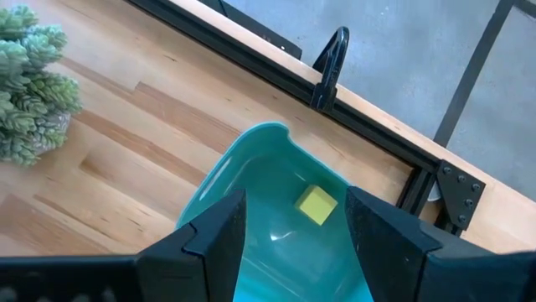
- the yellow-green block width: 33 millimeters.
